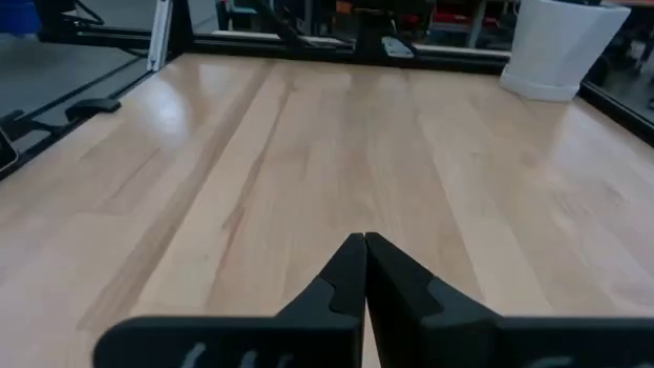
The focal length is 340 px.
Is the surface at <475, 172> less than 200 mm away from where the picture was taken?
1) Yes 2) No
2)
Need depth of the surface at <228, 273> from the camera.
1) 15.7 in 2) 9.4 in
2)
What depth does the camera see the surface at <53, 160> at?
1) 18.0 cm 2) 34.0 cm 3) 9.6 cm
2)
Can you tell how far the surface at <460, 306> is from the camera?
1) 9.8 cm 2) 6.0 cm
2)
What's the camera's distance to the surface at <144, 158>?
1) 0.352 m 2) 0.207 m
1)
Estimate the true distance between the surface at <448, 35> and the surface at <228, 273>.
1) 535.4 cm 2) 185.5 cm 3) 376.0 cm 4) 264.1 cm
3)
